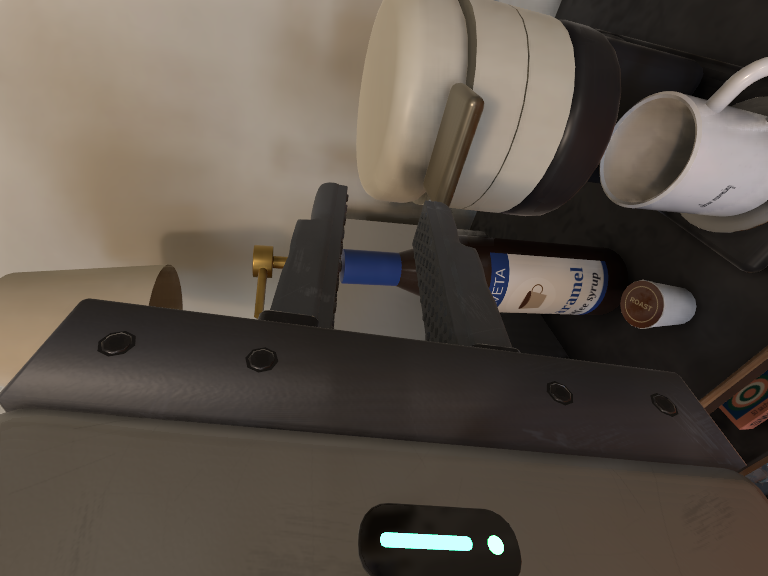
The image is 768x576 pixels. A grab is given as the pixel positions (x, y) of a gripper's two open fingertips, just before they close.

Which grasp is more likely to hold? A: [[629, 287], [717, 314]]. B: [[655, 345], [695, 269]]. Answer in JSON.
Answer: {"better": "B", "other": "blocked"}

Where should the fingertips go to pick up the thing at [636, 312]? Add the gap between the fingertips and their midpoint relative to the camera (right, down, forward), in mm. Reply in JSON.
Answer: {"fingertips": [[665, 339], [667, 270]], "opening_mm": 66, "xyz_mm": [267, 16, 364]}

